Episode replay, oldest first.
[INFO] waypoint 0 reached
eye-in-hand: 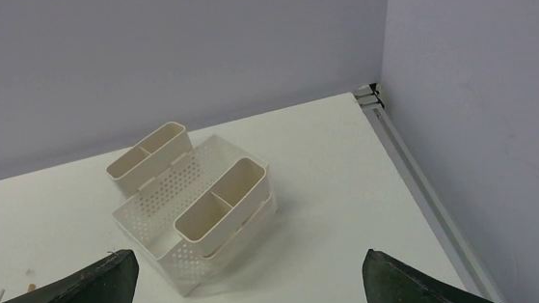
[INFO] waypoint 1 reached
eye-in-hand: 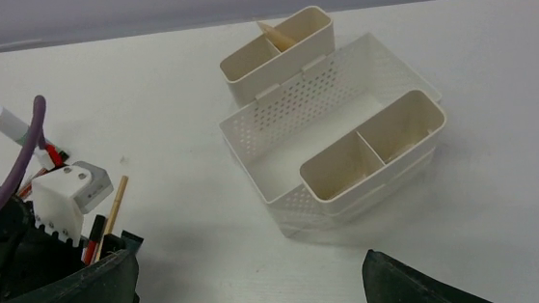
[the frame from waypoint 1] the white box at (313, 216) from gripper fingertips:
0.237 m
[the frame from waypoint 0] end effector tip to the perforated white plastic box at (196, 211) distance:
0.311 m
